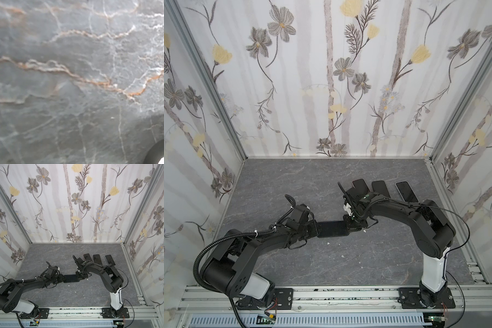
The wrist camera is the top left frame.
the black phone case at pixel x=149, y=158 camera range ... 8.9 cm.
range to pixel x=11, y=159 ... 8.4 cm.
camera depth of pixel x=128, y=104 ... 9.2 cm.
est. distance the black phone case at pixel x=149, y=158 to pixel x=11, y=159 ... 5.3 cm.
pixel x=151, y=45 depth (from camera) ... 9.5 cm.
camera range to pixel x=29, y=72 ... 8.6 cm.
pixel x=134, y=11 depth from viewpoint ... 9.3 cm.
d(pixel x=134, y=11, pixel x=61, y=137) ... 6.0 cm.
